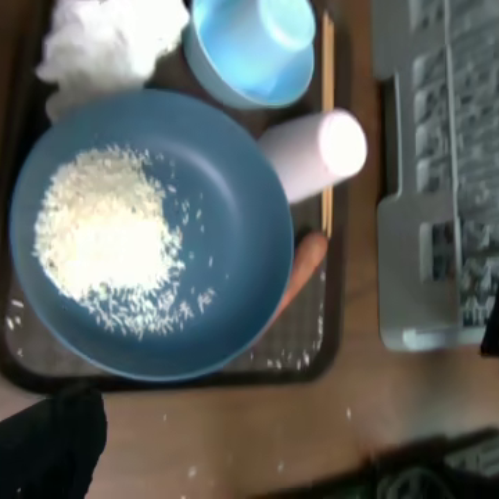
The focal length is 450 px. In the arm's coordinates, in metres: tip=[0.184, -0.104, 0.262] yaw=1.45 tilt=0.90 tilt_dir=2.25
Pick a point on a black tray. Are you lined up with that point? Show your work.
Black tray: at (42, 372)
Spot straight below the gripper: (43, 341)
Gap right in the picture ≈ 0.001 m
Gap up in the picture ≈ -0.020 m
Picture right, in the arm's axes = (cos(yaw), sin(yaw)) = (cos(1.45), sin(1.45)) = (0.121, 0.993)
Picture up, in the arm's axes = (-sin(yaw), cos(yaw)) = (-0.993, 0.121)
Move = gap right × picture right + gap up × picture up = 0.001 × (0.121, 0.993) + (-0.020) × (-0.993, 0.121) = (0.020, -0.001) m
Target = tip + move = (0.184, -0.104) + (0.020, -0.001) = (0.204, -0.105) m
Distance to move = √(0.020² + (-0.001)²) = 0.02002 m
Lined up (within 0.02 m)? 0.02002 ≥ 0.02, so no
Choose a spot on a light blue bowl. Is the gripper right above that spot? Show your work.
Light blue bowl: at (282, 92)
Spot straight below the gripper: (43, 341)
Gap right in the picture ≈ 0.160 m
Gap up in the picture ≈ 0.212 m
Picture right, in the arm's axes = (cos(yaw), sin(yaw)) = (cos(1.45), sin(1.45)) = (0.121, 0.993)
Picture up, in the arm's axes = (-sin(yaw), cos(yaw)) = (-0.993, 0.121)
Move = gap right × picture right + gap up × picture up = 0.160 × (0.121, 0.993) + 0.212 × (-0.993, 0.121) = (-0.191, 0.185) m
Target = tip + move = (0.184, -0.104) + (-0.191, 0.185) = (-0.007, 0.081) m
Distance to move = √((-0.191)² + 0.185²) = 0.266 m
Lined up (within 0.02 m)? 0.266 ≥ 0.02, so no
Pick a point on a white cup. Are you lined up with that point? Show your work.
White cup: at (313, 147)
Spot straight below the gripper: (43, 341)
Gap right in the picture ≈ 0.166 m
Gap up in the picture ≈ 0.153 m
Picture right, in the arm's axes = (cos(yaw), sin(yaw)) = (cos(1.45), sin(1.45)) = (0.121, 0.993)
Picture up, in the arm's axes = (-sin(yaw), cos(yaw)) = (-0.993, 0.121)
Move = gap right × picture right + gap up × picture up = 0.166 × (0.121, 0.993) + 0.153 × (-0.993, 0.121) = (-0.132, 0.183) m
Target = tip + move = (0.184, -0.104) + (-0.132, 0.183) = (0.052, 0.079) m
Distance to move = √((-0.132)² + 0.183²) = 0.226 m
Lined up (within 0.02 m)? 0.226 ≥ 0.02, so no
